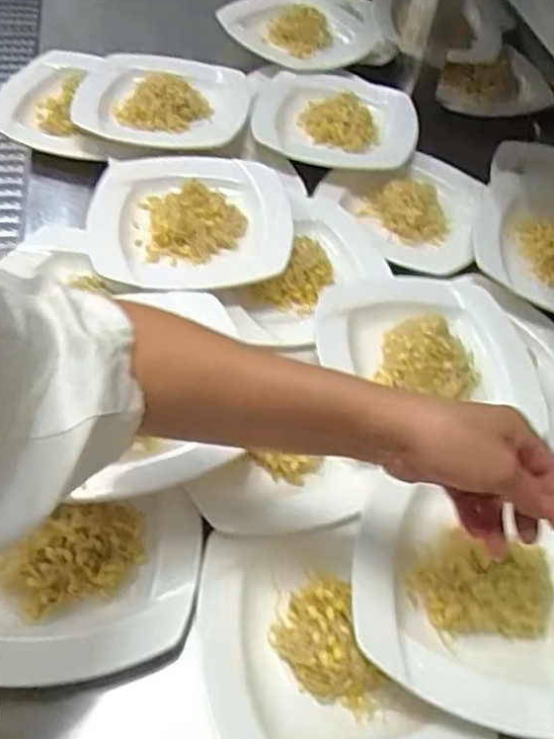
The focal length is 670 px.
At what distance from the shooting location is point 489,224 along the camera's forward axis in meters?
0.755

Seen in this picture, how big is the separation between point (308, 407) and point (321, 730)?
0.798 ft

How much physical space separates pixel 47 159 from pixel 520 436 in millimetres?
642

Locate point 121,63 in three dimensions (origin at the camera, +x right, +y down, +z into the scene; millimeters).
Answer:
(-201, -396, 856)

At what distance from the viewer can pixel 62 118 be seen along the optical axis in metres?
0.789

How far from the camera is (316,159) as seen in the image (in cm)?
77.2

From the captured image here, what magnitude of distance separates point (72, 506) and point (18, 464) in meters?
0.198

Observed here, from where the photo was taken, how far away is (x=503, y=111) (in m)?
0.907

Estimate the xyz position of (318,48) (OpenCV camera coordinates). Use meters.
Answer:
(0.060, -0.464, 0.950)

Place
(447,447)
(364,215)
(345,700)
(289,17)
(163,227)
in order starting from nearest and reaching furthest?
(447,447) < (345,700) < (163,227) < (364,215) < (289,17)

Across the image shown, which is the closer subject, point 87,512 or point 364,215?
point 87,512

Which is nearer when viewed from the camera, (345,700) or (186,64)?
(345,700)

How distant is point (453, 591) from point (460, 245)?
1.368 feet

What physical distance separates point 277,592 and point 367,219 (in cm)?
44.8

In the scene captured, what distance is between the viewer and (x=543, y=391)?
2.095 ft

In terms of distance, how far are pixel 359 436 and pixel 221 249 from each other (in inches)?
13.57

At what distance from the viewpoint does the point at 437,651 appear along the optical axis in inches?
18.61

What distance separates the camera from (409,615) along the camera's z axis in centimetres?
48.6

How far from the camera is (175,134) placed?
2.499 feet

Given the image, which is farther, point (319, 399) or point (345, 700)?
point (345, 700)

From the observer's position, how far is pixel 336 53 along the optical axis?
37.24 inches

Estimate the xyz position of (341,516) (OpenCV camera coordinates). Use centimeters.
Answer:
(5.2, 11.9, 54.6)

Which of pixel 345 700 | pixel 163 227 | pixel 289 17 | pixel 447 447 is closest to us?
pixel 447 447
